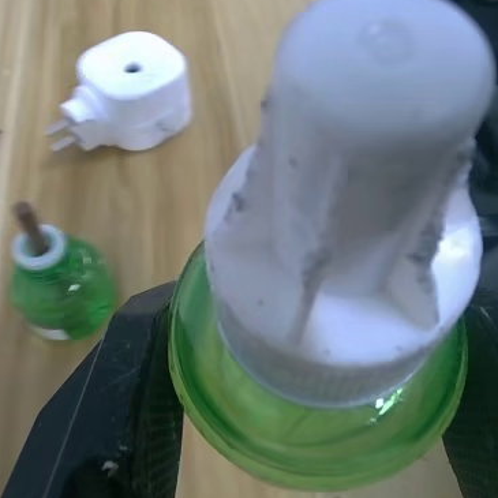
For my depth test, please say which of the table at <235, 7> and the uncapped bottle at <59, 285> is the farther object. The table
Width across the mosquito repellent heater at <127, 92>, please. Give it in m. 0.066 meters
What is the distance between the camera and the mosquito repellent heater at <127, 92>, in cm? 29.9 centimeters
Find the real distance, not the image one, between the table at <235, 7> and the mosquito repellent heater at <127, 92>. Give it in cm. 16.8 centimeters
